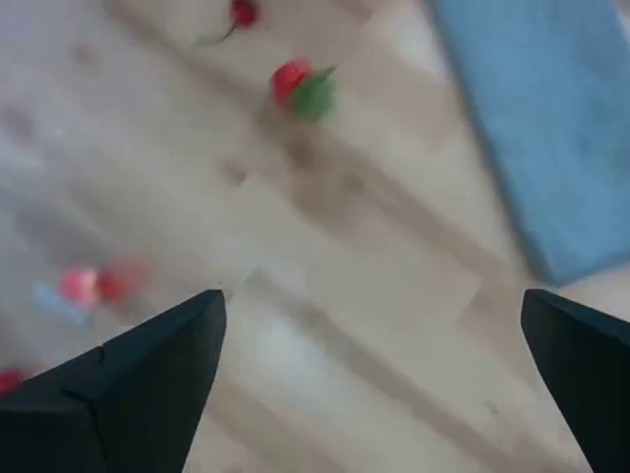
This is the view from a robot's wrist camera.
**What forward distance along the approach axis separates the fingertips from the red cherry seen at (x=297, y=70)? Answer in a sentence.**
Depth-wise, along the approach, the red cherry seen at (x=297, y=70) lies in front of the fingers by 19.9 cm.

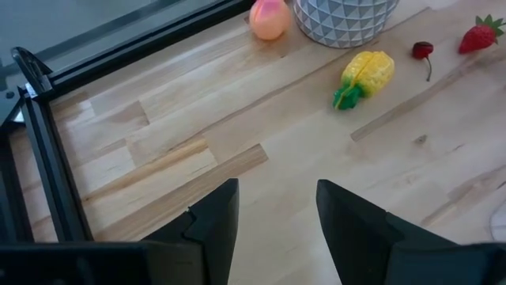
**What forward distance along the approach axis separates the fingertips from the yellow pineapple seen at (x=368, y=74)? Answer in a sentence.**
Depth-wise, along the approach, the yellow pineapple seen at (x=368, y=74) lies in front of the fingers by 19.4 cm.

